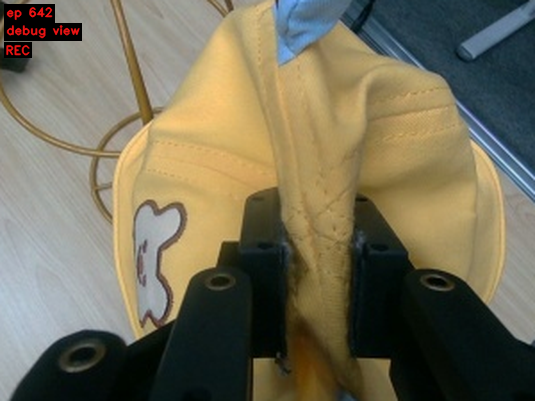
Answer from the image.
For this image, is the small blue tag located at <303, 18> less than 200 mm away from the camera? yep
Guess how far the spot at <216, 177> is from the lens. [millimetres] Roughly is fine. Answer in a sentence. The distance from the camera to the spot at <216, 177> comes out to 125 mm.
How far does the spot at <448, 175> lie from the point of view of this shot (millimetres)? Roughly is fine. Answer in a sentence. Seen from the camera, the spot at <448, 175> lies at a depth of 127 mm.
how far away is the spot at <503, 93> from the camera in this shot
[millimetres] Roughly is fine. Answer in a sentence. Measured from the camera, the spot at <503, 93> is 1330 mm away.
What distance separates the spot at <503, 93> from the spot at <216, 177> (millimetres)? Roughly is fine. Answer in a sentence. In the real scene, the spot at <503, 93> and the spot at <216, 177> are separated by 1507 mm, point to point.
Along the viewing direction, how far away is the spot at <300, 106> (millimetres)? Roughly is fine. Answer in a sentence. The spot at <300, 106> has a depth from the camera of 88 mm.
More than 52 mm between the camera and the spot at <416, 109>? yep
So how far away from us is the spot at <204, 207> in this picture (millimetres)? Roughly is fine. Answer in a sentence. Measured from the camera, the spot at <204, 207> is 120 mm away.
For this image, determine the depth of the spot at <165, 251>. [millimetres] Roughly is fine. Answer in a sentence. The spot at <165, 251> appears at a camera distance of 120 mm.
